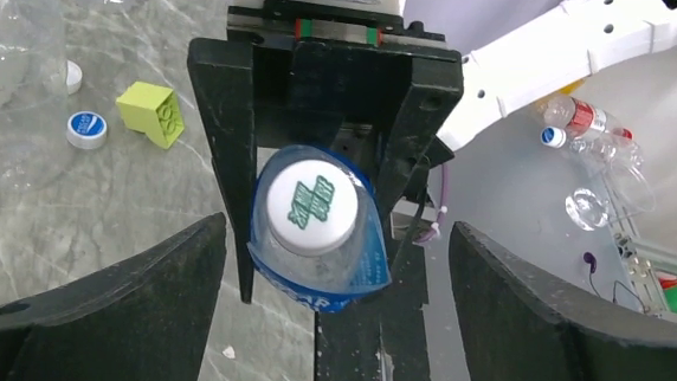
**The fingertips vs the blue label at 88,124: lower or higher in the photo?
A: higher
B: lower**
B

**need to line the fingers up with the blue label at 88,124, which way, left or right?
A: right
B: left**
B

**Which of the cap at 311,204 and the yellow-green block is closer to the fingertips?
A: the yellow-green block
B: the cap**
B

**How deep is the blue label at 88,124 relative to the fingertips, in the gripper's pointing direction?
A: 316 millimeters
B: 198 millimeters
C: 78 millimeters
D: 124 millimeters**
B

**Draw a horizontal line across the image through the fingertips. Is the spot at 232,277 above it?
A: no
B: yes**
A

